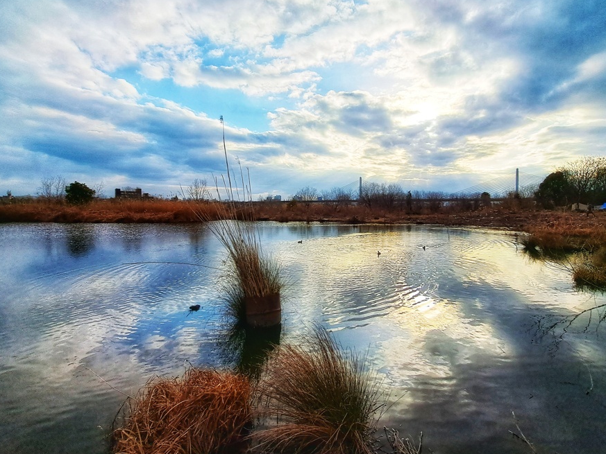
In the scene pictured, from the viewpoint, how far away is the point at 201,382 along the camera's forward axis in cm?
308

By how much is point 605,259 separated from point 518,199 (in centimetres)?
2779

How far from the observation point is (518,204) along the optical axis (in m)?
31.0

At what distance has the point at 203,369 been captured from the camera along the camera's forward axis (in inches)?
145

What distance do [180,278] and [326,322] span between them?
470 cm

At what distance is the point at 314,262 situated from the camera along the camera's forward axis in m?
10.4

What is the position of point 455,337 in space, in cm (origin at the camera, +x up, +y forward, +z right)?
(-160, 474, 222)

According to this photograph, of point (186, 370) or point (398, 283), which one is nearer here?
point (186, 370)

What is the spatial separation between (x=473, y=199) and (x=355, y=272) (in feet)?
105

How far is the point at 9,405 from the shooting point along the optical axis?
3.41 m

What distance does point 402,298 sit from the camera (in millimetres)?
6637

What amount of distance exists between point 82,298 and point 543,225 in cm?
1946

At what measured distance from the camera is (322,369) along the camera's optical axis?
9.48 feet

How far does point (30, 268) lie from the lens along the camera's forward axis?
9310mm

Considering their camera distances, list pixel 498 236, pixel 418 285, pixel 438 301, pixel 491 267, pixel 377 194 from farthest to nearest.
pixel 377 194 > pixel 498 236 > pixel 491 267 > pixel 418 285 > pixel 438 301

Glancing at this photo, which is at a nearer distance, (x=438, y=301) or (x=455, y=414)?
(x=455, y=414)

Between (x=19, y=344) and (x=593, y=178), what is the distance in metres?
37.3

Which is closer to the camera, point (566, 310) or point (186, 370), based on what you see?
point (186, 370)

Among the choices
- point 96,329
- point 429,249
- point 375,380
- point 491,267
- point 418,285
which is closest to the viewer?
point 375,380

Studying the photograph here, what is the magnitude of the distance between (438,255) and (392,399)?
29.8 feet

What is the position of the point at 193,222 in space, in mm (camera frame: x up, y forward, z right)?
(291, 23532, -7672)

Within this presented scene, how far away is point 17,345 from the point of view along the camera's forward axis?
479 cm

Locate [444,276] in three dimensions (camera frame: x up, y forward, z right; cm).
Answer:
(-128, 843, 368)
